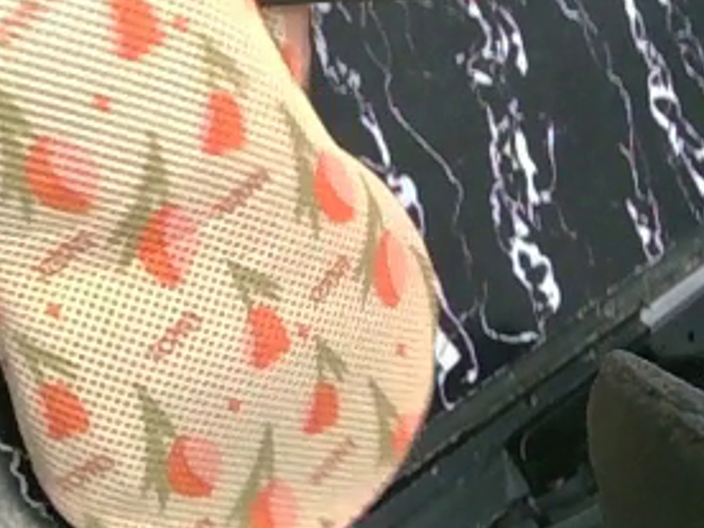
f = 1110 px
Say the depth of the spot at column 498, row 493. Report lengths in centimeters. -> Somewhere near 54.1 centimeters.
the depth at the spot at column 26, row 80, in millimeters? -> I'd estimate 329 millimeters.
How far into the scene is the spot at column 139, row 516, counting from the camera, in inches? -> About 14.8 inches.
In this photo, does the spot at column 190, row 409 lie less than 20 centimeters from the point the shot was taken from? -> nope
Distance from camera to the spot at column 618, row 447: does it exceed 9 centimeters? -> yep
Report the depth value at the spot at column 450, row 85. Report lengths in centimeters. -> The depth is 55.3 centimeters.
